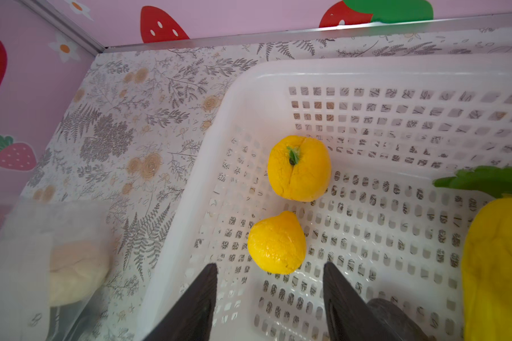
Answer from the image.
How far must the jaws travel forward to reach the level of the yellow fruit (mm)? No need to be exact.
approx. 59 mm

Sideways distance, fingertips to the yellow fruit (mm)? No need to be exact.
7 mm right

